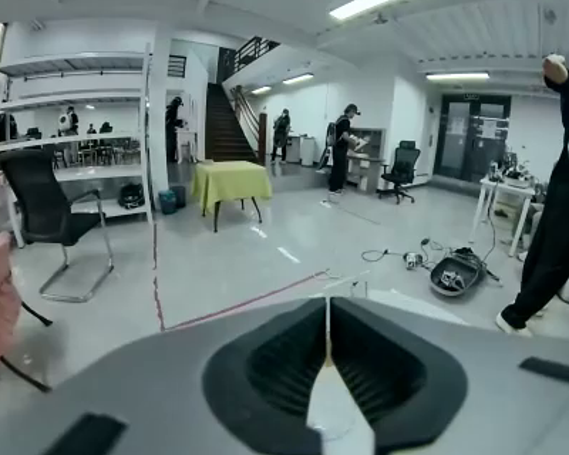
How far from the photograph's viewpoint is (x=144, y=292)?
140.3cm

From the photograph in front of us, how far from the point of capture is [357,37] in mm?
2587

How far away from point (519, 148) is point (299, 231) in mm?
5462

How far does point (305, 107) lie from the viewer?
192.46 inches

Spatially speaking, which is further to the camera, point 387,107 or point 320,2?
point 387,107

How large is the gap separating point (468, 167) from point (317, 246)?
5013 mm

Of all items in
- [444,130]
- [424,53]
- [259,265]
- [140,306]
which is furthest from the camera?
[444,130]

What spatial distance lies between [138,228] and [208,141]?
3298 mm

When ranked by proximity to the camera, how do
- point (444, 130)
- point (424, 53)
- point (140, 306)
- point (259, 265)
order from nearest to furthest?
point (140, 306), point (259, 265), point (424, 53), point (444, 130)

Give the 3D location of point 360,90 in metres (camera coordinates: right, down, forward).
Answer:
(1.471, -2.796, 3.612)

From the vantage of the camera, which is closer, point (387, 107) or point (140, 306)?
point (140, 306)

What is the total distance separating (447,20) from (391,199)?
3.018 m

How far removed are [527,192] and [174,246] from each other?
134.94 inches

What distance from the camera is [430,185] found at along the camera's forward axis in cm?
491.0

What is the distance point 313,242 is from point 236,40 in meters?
7.942

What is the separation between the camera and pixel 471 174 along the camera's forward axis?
4035 mm

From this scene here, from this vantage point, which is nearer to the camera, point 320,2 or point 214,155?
point 320,2

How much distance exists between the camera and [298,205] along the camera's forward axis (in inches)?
124.75

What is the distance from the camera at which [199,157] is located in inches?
184.21

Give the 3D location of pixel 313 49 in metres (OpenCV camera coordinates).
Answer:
(0.376, -3.030, 2.891)

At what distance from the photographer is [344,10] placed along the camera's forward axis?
1477 millimetres

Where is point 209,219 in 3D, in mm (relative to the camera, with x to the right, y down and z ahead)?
(-900, -82, 2597)

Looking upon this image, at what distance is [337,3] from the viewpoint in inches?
70.70
